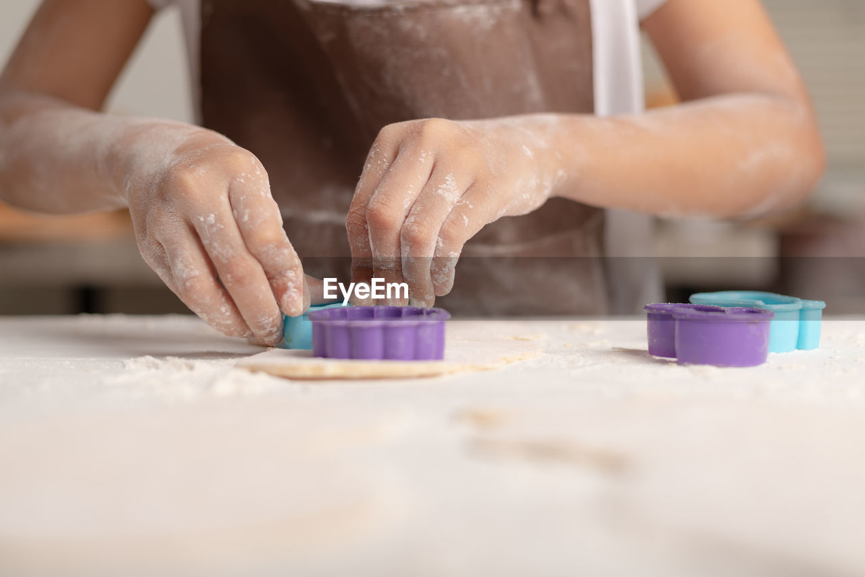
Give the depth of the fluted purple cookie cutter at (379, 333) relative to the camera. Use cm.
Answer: 47.5 centimetres
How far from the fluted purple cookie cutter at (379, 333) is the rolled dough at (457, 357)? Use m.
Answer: 0.044 metres
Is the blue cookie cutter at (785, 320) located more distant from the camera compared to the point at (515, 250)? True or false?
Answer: False
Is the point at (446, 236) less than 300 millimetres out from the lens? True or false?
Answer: False
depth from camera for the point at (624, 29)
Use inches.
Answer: 31.0 inches
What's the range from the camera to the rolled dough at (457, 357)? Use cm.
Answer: 49.8 centimetres
